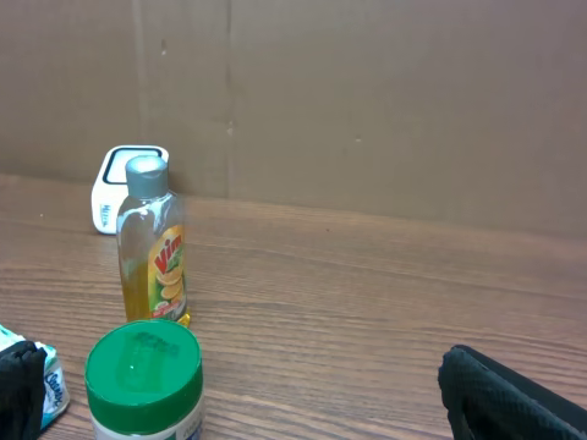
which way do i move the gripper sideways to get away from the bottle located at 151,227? right
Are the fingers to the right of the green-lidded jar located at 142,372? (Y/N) Y
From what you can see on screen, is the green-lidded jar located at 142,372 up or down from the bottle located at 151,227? down
